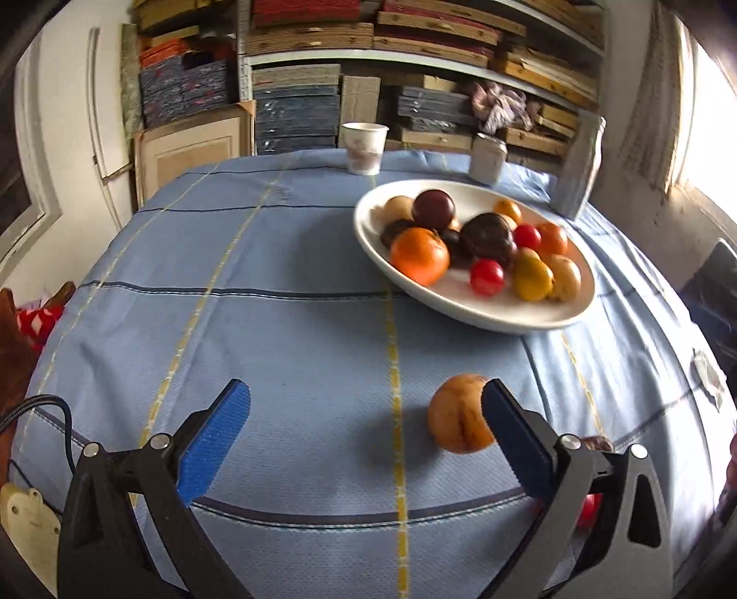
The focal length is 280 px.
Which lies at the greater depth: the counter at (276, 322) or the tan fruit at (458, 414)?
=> Farther: the counter
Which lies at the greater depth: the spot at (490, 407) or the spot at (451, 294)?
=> Farther: the spot at (451, 294)
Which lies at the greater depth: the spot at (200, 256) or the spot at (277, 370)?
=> Farther: the spot at (200, 256)
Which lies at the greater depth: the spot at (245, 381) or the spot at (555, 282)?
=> Farther: the spot at (555, 282)
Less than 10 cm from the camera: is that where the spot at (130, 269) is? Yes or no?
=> No.
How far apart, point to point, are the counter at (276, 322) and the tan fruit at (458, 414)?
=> roughly 14.3 cm
